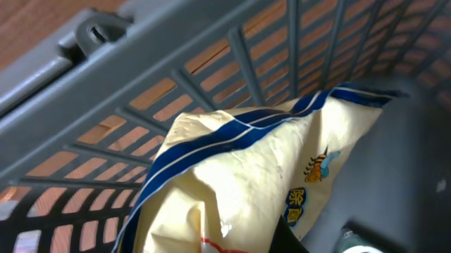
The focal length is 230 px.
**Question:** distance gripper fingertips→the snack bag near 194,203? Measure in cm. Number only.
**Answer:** 3.2

